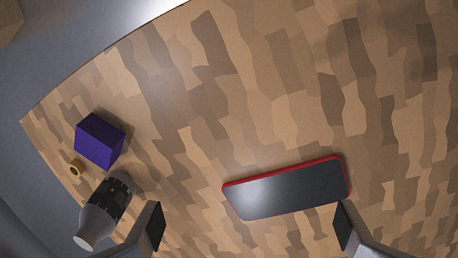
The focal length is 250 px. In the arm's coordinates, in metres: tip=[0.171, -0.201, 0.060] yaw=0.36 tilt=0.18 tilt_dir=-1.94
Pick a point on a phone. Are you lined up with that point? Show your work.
Phone: at (288, 188)
Where the gripper would land: (265, 102)
Gap right in the picture ≈ 0.030 m
Gap up in the picture ≈ -0.104 m
Picture right, in the arm's axes = (cos(yaw), sin(yaw)) = (cos(0.36), sin(0.36)) = (0.936, 0.352)
Picture up, in the arm's axes = (-sin(yaw), cos(yaw)) = (-0.352, 0.936)
Move = gap right × picture right + gap up × picture up = 0.030 × (0.936, 0.352) + (-0.104) × (-0.352, 0.936) = (0.065, -0.087) m
Goal = tip + move = (0.171, -0.201) + (0.065, -0.087) = (0.236, -0.288) m
Distance to move = √(0.065² + (-0.087)²) = 0.109 m
Lined up (within 0.02 m)? 0.109 ≥ 0.02, so no
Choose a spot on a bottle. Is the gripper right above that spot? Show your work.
Bottle: at (104, 209)
Where the gripper would land: (265, 102)
Gap right in the picture ≈ -0.190 m
Gap up in the picture ≈ -0.116 m
Picture right, in the arm's axes = (cos(yaw), sin(yaw)) = (cos(0.36), sin(0.36)) = (0.936, 0.352)
Picture up, in the arm's axes = (-sin(yaw), cos(yaw)) = (-0.352, 0.936)
Move = gap right × picture right + gap up × picture up = -0.190 × (0.936, 0.352) + (-0.116) × (-0.352, 0.936) = (-0.137, -0.175) m
Goal = tip + move = (0.171, -0.201) + (-0.137, -0.175) = (0.034, -0.376) m
Distance to move = √((-0.137)² + (-0.175)²) = 0.222 m
Lined up (within 0.02 m)? 0.222 ≥ 0.02, so no
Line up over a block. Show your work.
Block: at (98, 141)
Where the gripper would land: (265, 102)
Gap right in the picture ≈ -0.186 m
Gap up in the picture ≈ -0.036 m
Picture right, in the arm's axes = (cos(yaw), sin(yaw)) = (cos(0.36), sin(0.36)) = (0.936, 0.352)
Picture up, in the arm's axes = (-sin(yaw), cos(yaw)) = (-0.352, 0.936)
Move = gap right × picture right + gap up × picture up = -0.186 × (0.936, 0.352) + (-0.036) × (-0.352, 0.936) = (-0.161, -0.099) m
Goal = tip + move = (0.171, -0.201) + (-0.161, -0.099) = (0.010, -0.300) m
Distance to move = √((-0.161)² + (-0.099)²) = 0.189 m
Lined up before the move (within 0.02 m)? 0.189 ≥ 0.02, so no
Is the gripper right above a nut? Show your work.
Nut: at (77, 166)
Where the gripper would land: (265, 102)
Gap right in the picture ≈ -0.277 m
Gap up in the picture ≈ -0.102 m
Picture right, in the arm's axes = (cos(yaw), sin(yaw)) = (cos(0.36), sin(0.36)) = (0.936, 0.352)
Picture up, in the arm's axes = (-sin(yaw), cos(yaw)) = (-0.352, 0.936)
Move = gap right × picture right + gap up × picture up = -0.277 × (0.936, 0.352) + (-0.102) × (-0.352, 0.936) = (-0.223, -0.193) m
Goal = tip + move = (0.171, -0.201) + (-0.223, -0.193) = (-0.052, -0.394) m
Distance to move = √((-0.223)² + (-0.193)²) = 0.295 m
Lined up (within 0.02 m)? 0.295 ≥ 0.02, so no
